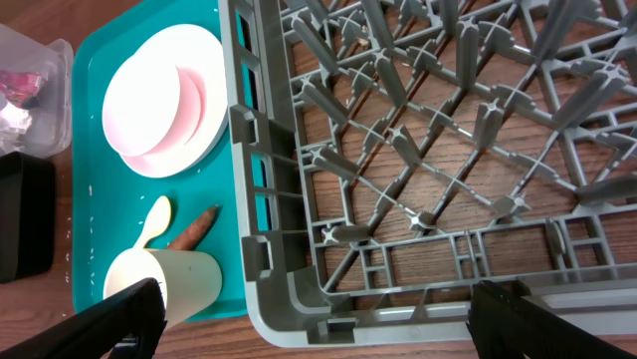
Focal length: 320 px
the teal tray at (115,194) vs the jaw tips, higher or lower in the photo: higher
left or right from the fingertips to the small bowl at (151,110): left
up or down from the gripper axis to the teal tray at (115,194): down
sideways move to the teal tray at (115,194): 26.6 centimeters left
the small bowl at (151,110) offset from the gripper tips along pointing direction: 26.3 centimeters
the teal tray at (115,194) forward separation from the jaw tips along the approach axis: 30.2 centimeters
